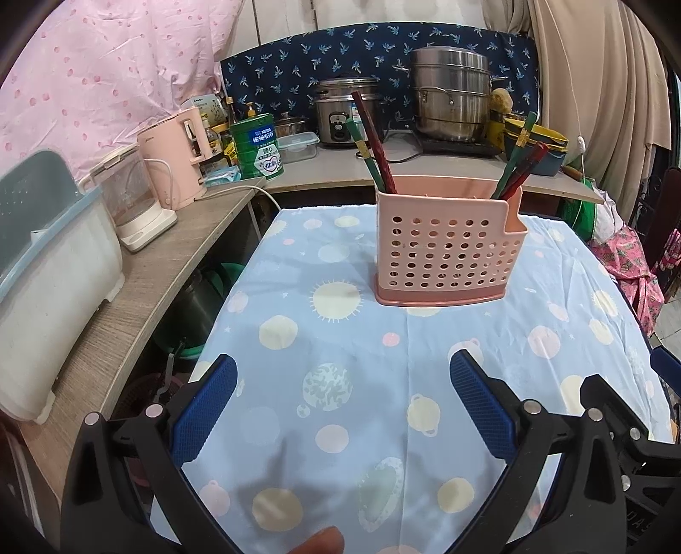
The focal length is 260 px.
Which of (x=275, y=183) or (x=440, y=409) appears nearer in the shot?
(x=440, y=409)

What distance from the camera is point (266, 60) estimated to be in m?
0.829

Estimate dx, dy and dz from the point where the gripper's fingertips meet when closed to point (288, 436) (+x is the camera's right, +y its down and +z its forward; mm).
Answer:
(-49, 116, 79)

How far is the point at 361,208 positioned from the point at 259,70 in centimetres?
95.7

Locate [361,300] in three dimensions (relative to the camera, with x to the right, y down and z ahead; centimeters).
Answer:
(2.6, 3.0, 33.0)

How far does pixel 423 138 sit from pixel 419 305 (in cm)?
66.5

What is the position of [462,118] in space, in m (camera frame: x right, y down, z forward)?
(0.370, -0.484, 0.635)

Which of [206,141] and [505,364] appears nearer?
[505,364]

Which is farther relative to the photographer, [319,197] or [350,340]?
[319,197]

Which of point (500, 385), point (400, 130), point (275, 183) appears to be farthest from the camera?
point (400, 130)

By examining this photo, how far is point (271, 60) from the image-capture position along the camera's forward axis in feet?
2.731

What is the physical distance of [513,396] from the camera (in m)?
0.068

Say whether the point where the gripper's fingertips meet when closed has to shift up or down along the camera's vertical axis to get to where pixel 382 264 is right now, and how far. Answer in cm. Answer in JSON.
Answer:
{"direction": "up", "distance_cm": 4.8}

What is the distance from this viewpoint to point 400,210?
0.790 ft

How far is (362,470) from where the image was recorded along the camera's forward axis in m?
0.181

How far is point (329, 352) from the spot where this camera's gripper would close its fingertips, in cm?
15.4

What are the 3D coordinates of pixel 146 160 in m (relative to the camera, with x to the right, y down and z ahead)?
(-0.475, -0.281, 0.461)

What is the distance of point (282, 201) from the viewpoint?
672mm

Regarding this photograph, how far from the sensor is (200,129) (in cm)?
50.1

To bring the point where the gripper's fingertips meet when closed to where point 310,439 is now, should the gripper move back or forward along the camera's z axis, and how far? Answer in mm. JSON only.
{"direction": "forward", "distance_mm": 77}

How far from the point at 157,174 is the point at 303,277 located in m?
0.485

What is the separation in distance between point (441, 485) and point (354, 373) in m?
0.145

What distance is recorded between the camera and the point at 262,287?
1.194 feet

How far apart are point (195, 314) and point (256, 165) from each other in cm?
42.4

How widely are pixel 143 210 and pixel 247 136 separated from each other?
0.328 metres

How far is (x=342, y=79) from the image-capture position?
27.11 inches

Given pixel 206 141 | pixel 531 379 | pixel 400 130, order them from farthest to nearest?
1. pixel 400 130
2. pixel 206 141
3. pixel 531 379
